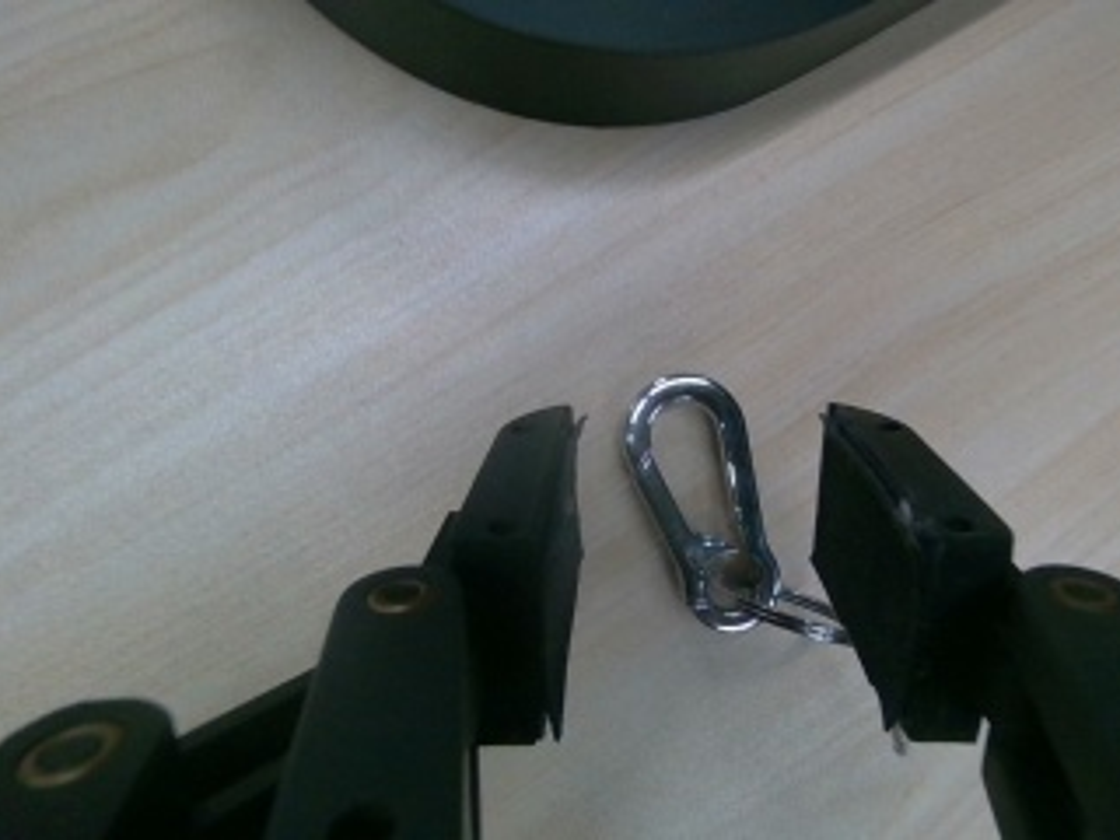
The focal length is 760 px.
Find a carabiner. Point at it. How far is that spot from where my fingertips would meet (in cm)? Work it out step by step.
Where the fingertips would meet: pixel (691, 470), depth ≈ 11.4 cm
Carabiner: pixel (733, 589), depth ≈ 14.5 cm
Ahead = object depth − fingertip depth = 14.5 − 11.4 = 3.1 cm
Right of the fingertips ≈ 1.1 cm
Down from the fingertips ≈ 2.5 cm
Total distance = √(ahead² + right² + down²) = √(3.1² + 1.1² + 2.5²) = 4.1 cm
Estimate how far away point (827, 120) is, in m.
0.152
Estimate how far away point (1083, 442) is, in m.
0.164
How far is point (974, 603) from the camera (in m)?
0.073
